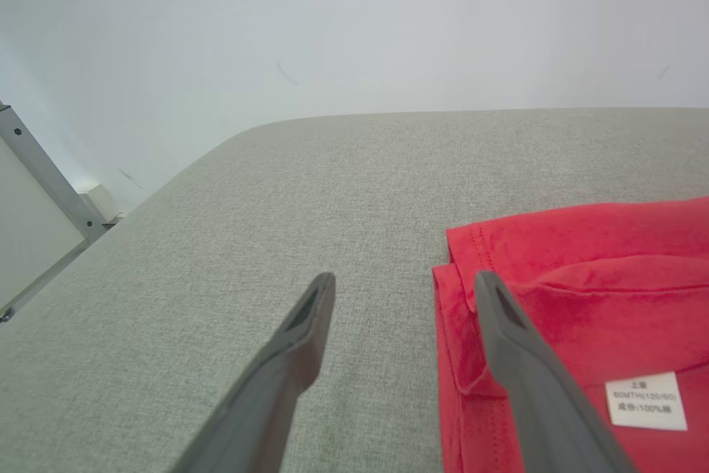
Using clock directions with 12 straight ahead, is the white tag near <644, 398> nearer 9 o'clock or 3 o'clock for someone behind the camera facing the same way?
3 o'clock
Of the two sideways gaps around the red cloth near <702, 287>, is the gap to the left border the smaller one?
no
